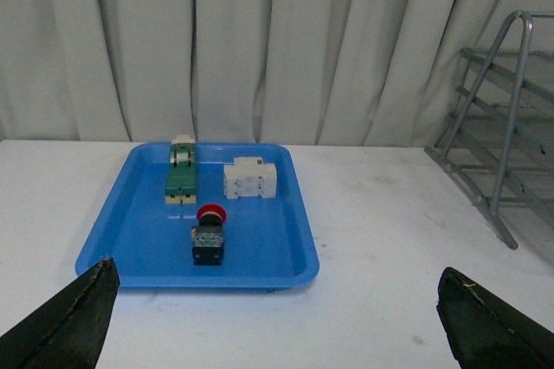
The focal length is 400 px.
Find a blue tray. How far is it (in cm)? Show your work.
Location: (142, 231)
Edge pixels: (100, 215), (306, 216)
Size in pixels = √((306 - 100)² + (216 - 215)²) = 206 px
Physical size ≈ 26.2 cm
Depth = focal length × physical size / size in pixels = 400 × 26.2 / 206 = 50.9 cm
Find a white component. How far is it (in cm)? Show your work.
Location: (250, 177)
Edge pixels: (223, 178), (276, 178)
Size in pixels = 276 - 223 = 53 px
Physical size ≈ 7.7 cm
Depth = focal length × physical size / size in pixels = 400 × 7.7 / 53 = 58.1 cm
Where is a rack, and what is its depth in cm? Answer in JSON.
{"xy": [506, 134], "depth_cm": 50.0}
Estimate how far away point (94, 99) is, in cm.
67.6
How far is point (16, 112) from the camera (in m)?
0.698
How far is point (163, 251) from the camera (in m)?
0.496
